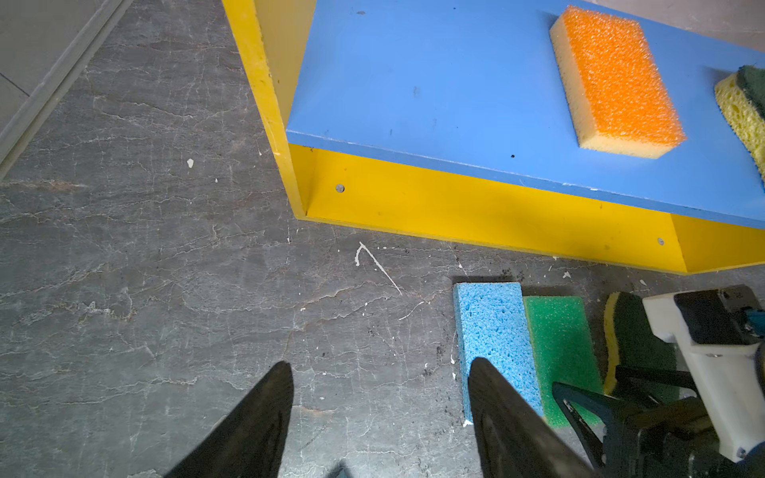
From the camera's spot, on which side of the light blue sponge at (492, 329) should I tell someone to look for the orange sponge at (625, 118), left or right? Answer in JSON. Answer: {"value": "right"}
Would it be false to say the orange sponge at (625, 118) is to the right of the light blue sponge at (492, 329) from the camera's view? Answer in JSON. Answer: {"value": "no"}
